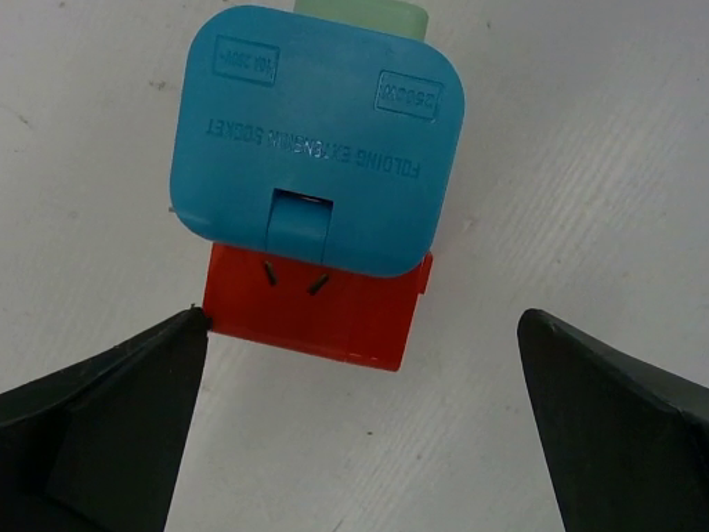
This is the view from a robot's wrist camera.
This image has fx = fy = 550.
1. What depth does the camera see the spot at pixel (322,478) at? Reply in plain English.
Measured from the camera, the spot at pixel (322,478) is 24.7 cm away.
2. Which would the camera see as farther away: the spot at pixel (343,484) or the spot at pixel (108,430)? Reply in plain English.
Of the spot at pixel (343,484) and the spot at pixel (108,430), the camera is farther from the spot at pixel (343,484).
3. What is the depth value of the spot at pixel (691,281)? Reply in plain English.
The camera is separated from the spot at pixel (691,281) by 21.9 cm.
